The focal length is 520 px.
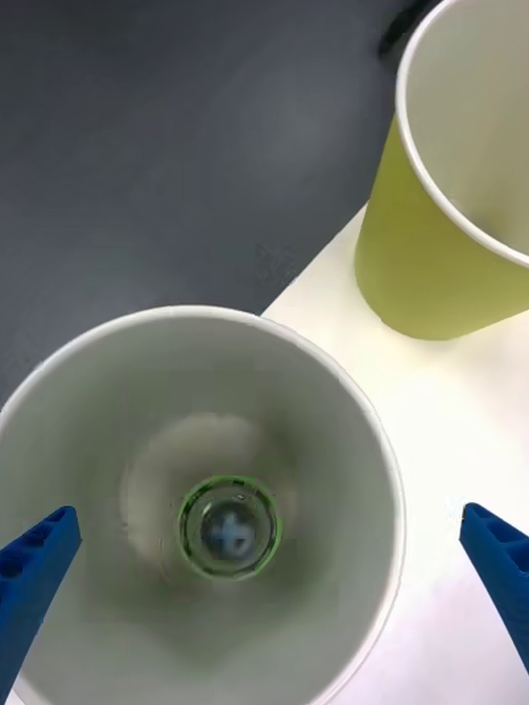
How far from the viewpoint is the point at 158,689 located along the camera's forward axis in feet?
0.846

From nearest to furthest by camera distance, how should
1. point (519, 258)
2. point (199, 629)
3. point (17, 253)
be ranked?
point (519, 258) → point (199, 629) → point (17, 253)

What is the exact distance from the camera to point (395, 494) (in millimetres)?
247

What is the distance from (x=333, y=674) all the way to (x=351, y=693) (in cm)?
25.1

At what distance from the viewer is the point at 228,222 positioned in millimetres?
1305

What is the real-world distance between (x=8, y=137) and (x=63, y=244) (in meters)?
0.333

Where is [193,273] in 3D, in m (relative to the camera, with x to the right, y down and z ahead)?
(-0.172, -0.191, 1.266)

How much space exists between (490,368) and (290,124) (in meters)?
1.080

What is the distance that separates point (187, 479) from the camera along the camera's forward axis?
0.442m

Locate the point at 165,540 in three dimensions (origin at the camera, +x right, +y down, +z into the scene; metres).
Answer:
(-0.083, 0.159, 0.432)

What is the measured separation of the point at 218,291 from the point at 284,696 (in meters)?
1.072

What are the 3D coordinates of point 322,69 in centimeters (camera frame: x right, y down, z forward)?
(15.9, -77.4, 143.5)

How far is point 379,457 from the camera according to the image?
0.842 ft

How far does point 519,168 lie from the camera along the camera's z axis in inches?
17.52

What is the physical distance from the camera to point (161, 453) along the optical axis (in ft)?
1.457

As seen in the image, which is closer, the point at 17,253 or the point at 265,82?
the point at 17,253

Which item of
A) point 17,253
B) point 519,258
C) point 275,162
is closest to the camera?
point 519,258

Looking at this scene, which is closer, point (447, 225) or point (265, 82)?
point (447, 225)

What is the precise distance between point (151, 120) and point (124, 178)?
181 millimetres

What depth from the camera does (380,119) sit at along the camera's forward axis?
4.610ft

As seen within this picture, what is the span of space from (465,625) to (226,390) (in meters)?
0.306

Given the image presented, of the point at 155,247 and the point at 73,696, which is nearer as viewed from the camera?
the point at 73,696

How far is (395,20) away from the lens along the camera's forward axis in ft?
4.588
